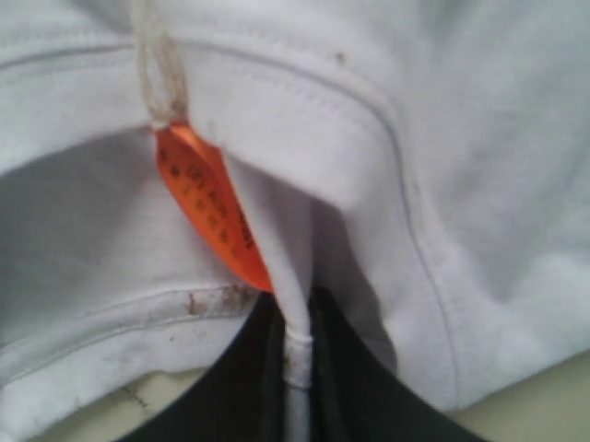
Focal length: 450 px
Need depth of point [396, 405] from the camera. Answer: roughly 6.7 cm
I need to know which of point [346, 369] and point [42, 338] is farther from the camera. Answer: point [42, 338]
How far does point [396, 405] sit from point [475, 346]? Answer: roughly 6.3 cm
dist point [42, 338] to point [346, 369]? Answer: roughly 8.5 cm
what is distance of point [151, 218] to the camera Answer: roughly 11.6 cm
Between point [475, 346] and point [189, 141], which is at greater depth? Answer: point [475, 346]
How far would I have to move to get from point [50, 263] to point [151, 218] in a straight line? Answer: roughly 2.7 cm
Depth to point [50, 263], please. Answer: roughly 11.5 cm
